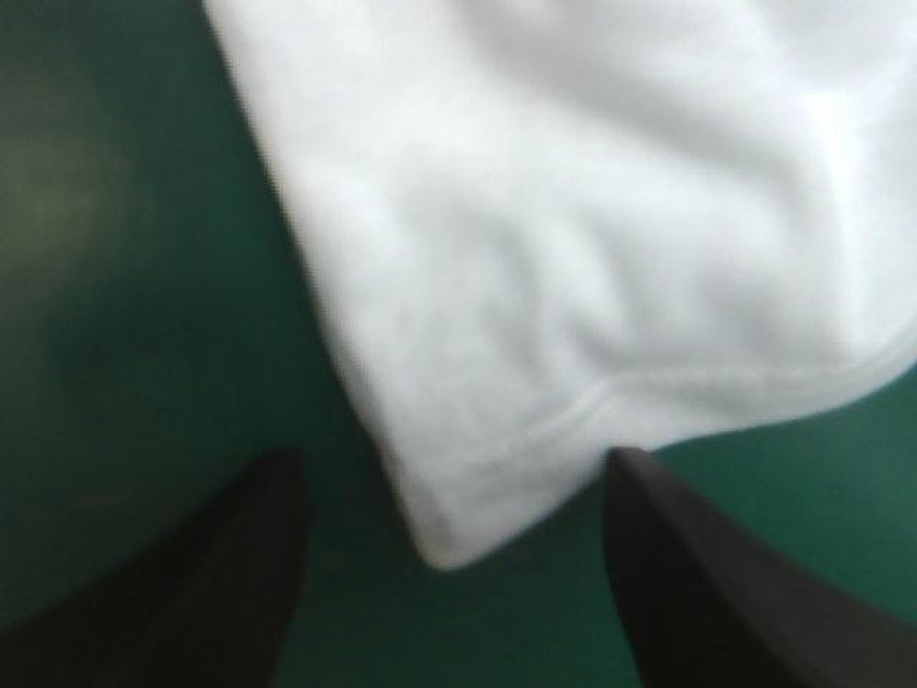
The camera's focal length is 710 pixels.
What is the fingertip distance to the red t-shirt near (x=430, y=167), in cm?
I'd need a view that shows the red t-shirt, and this one doesn't.
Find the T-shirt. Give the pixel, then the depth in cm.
(x=573, y=214), 10.6 cm
